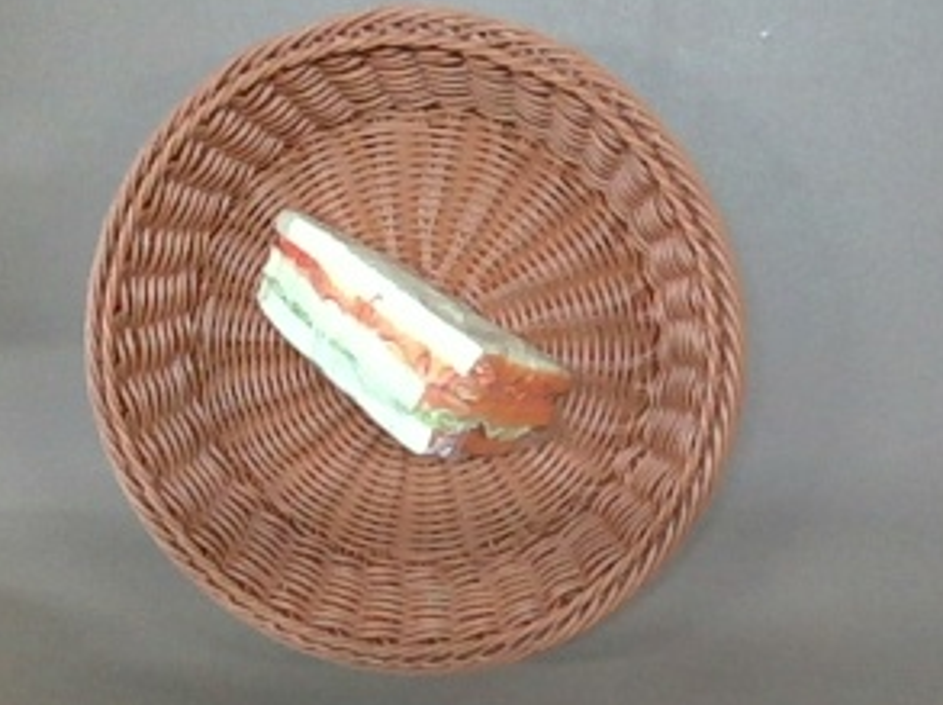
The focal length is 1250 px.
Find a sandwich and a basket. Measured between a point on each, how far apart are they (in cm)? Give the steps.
Sandwich: at (403, 339), depth ≈ 49.8 cm
Basket: at (201, 494), depth ≈ 59.5 cm
Offset across the image ≈ 12.3 cm
Depth offset = 59.5 − 49.8 = 9.7 cm
Distance = √(offset across the image² + depth offset²) = √(12.3² + 9.7²) = 15.7 cm
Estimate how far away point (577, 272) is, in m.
0.580
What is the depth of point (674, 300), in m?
0.565
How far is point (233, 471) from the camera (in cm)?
60.8
